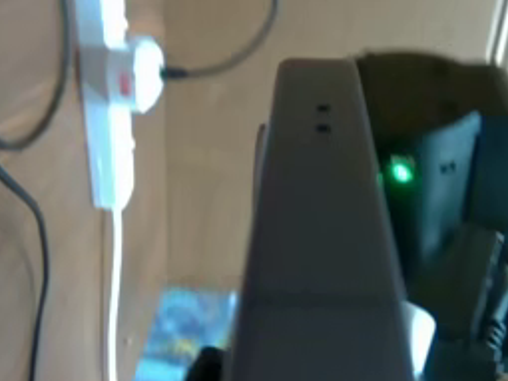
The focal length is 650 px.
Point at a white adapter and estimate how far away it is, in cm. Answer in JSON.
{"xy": [118, 60], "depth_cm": 50.2}
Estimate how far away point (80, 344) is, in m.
0.575
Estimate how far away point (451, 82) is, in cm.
21.6
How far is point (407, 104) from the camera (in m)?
0.206
